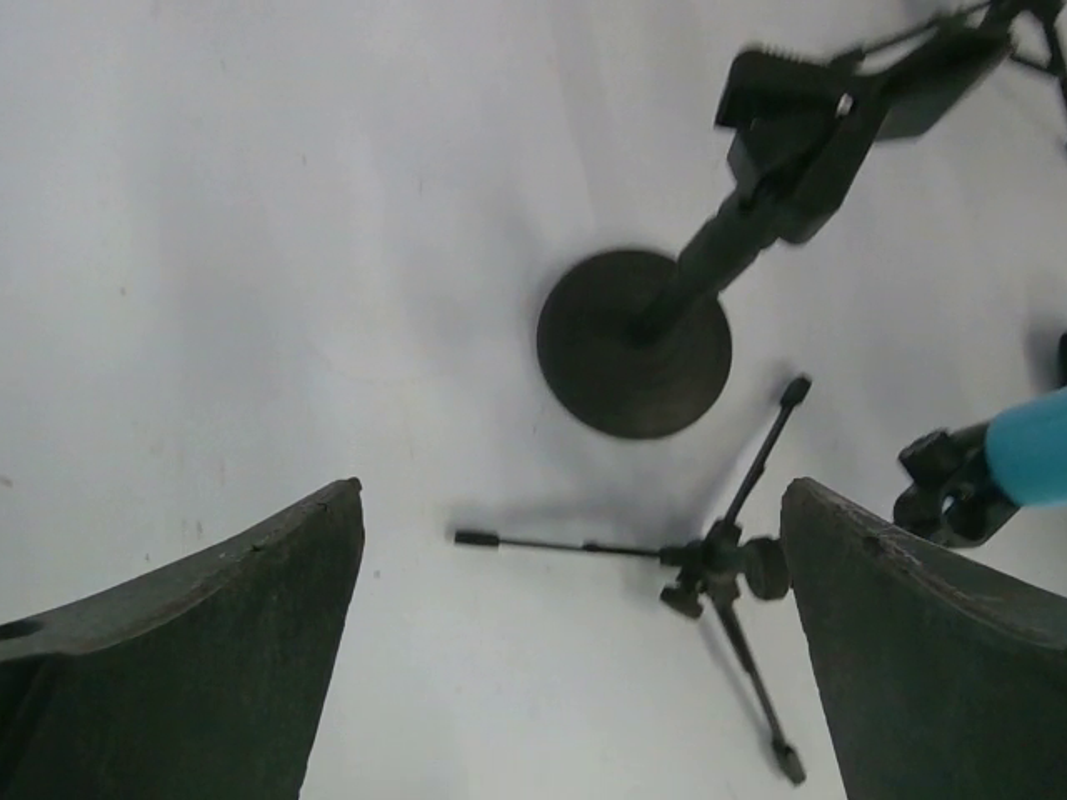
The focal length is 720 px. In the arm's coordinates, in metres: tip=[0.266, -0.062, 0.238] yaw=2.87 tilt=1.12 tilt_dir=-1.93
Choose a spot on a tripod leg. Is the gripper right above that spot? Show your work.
Tripod leg: at (787, 757)
Where the gripper would land: (498, 545)
Gap right in the picture ≈ 0.149 m
Gap up in the picture ≈ -0.108 m
Picture right, in the arm's axes = (cos(yaw), sin(yaw)) = (cos(2.87), sin(2.87)) = (-0.963, 0.268)
Picture up, in the arm's axes = (-sin(yaw), cos(yaw)) = (-0.268, -0.963)
Move = gap right · picture right + gap up · picture up = 0.149 · (-0.963, 0.268) + (-0.108) · (-0.268, -0.963) = (-0.115, 0.144) m
Target = tip + move = (0.266, -0.062) + (-0.115, 0.144) = (0.151, 0.082) m
Distance to move = √((-0.115)² + 0.144²) = 0.184 m
Lined up (within 0.02 m)? 0.184 ≥ 0.02, so no
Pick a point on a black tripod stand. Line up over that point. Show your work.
Black tripod stand: at (717, 557)
Where the gripper would land: (498, 545)
Gap right in the picture ≈ 0.104 m
Gap up in the picture ≈ -0.007 m
Picture right, in the arm's axes = (cos(yaw), sin(yaw)) = (cos(2.87), sin(2.87)) = (-0.963, 0.268)
Picture up, in the arm's axes = (-sin(yaw), cos(yaw)) = (-0.268, -0.963)
Move = gap right · picture right + gap up · picture up = 0.104 · (-0.963, 0.268) + (-0.007) · (-0.268, -0.963) = (-0.098, 0.035) m
Target = tip + move = (0.266, -0.062) + (-0.098, 0.035) = (0.168, -0.027) m
Distance to move = √((-0.098)² + 0.035²) = 0.104 m
Lined up already (within 0.02 m)? 0.104 ≥ 0.02, so no
